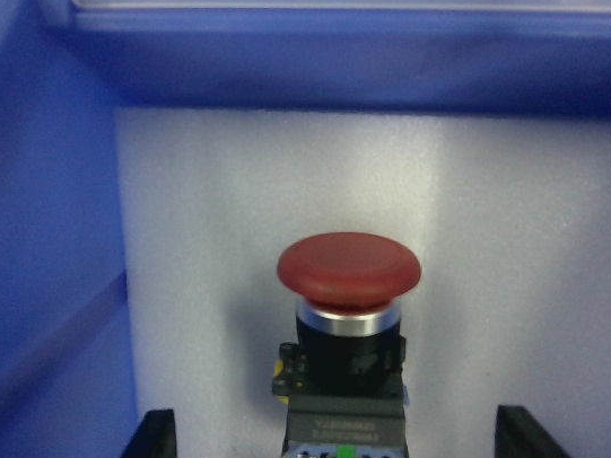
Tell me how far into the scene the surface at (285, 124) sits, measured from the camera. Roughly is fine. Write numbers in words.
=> Sixteen centimetres.
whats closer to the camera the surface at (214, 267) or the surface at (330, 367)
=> The surface at (330, 367).
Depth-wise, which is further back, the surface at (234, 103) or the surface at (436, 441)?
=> The surface at (436, 441).
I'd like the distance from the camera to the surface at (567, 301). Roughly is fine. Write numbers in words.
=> Seventeen centimetres.
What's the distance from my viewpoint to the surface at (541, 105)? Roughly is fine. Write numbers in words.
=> Fifteen centimetres.
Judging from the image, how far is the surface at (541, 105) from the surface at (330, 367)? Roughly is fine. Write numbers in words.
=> Nine centimetres.
